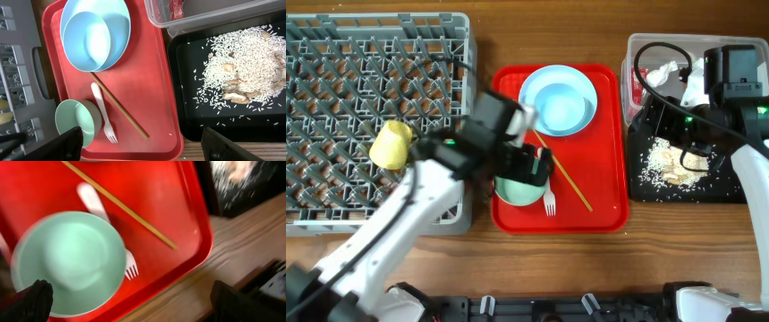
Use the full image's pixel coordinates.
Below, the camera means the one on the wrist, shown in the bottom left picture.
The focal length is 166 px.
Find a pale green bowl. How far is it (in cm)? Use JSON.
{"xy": [68, 260], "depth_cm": 22.3}
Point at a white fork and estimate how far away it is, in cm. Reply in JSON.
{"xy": [93, 194], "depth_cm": 22.5}
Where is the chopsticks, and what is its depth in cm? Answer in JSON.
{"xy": [116, 203], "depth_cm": 24.2}
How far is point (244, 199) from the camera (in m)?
0.353
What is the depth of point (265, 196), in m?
0.349
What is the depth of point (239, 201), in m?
0.347
